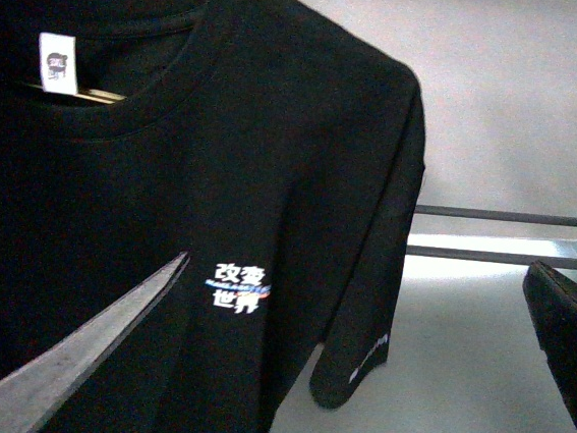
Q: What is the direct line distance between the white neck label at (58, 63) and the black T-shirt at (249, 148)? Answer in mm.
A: Approximately 118 millimeters.
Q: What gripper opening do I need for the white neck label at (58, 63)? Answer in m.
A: Approximately 0.020 meters.
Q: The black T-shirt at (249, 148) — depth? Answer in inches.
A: Approximately 9.9 inches.
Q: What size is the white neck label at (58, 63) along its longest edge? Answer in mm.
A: Approximately 32 millimeters.
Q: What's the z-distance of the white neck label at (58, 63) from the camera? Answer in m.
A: Approximately 0.230 meters.
